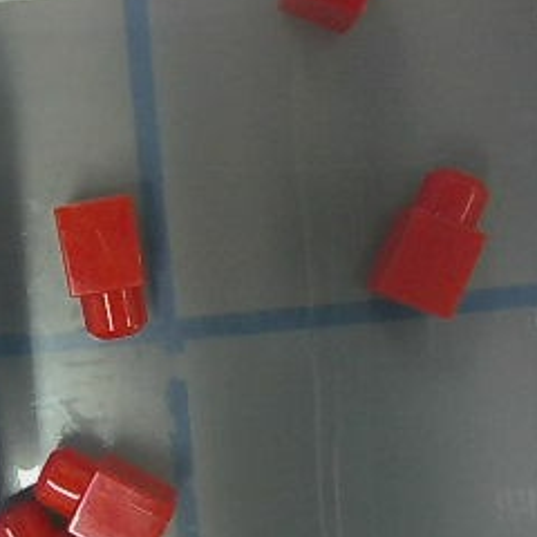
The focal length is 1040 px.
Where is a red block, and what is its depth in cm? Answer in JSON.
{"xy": [432, 251], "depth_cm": 40.2}
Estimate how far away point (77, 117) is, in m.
0.438
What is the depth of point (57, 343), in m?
0.451
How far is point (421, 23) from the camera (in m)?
0.424
